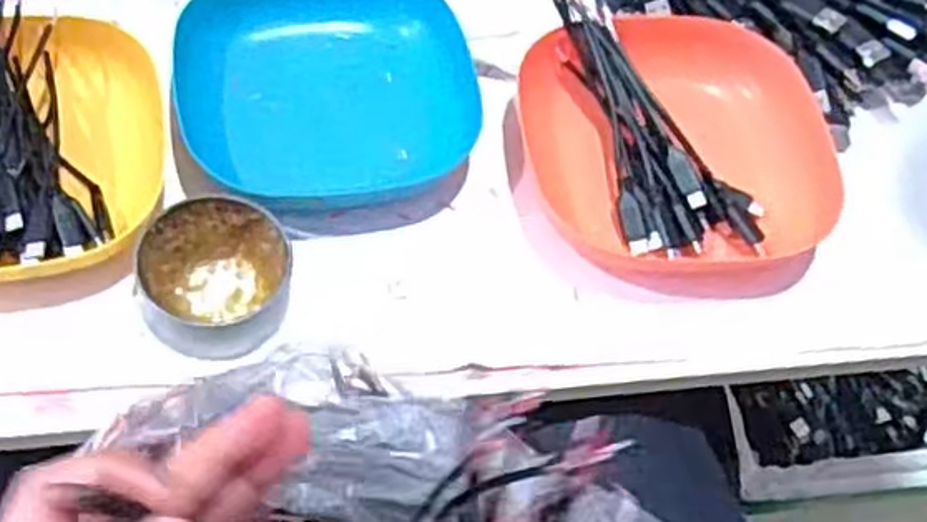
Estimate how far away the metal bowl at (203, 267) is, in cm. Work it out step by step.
Edges: (214, 195), (214, 359)
Physical size ≈ 6.9 cm
Size in the image = 359 − 195 = 164 px
Focal length ≈ 1060 px
Depth = focal length × physical size ÷ size in the image = 1060 × 6.9 ÷ 164 = 44.6 cm
